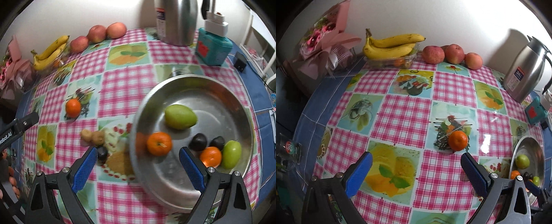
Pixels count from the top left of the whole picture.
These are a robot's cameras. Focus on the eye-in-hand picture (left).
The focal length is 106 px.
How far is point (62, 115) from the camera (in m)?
0.22
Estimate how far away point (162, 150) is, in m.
0.14
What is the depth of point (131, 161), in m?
0.13
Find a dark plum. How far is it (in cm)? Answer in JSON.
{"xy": [102, 152], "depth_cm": 15.7}
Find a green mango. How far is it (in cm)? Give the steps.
Position in the image: (180, 116)
Edges: (181, 104), (181, 130)
Size in pixels = 130 - 104 = 26 px
Actual size ≈ 3.8 cm
Depth = focal length * actual size / size in pixels = 106 * 3.8 / 26 = 15.5 cm
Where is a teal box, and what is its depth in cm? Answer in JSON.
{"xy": [214, 48], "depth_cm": 15.1}
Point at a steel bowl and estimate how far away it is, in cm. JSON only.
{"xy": [215, 93], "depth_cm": 16.3}
